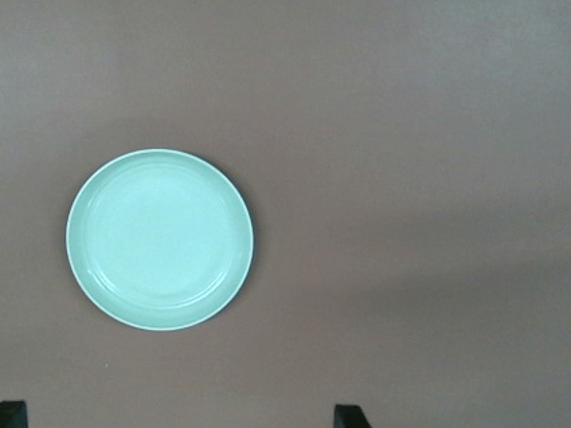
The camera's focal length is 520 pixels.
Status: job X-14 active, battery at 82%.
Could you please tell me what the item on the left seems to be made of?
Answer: Glossy plastic or ceramic
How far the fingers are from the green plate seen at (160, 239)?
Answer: 16.4 in
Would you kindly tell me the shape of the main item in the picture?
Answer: It is round.
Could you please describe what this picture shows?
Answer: A pale mint-green plate rests on a plain brownish-grey surface, with two dark gripper tips just visible at the bottom edge.
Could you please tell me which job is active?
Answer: X-14
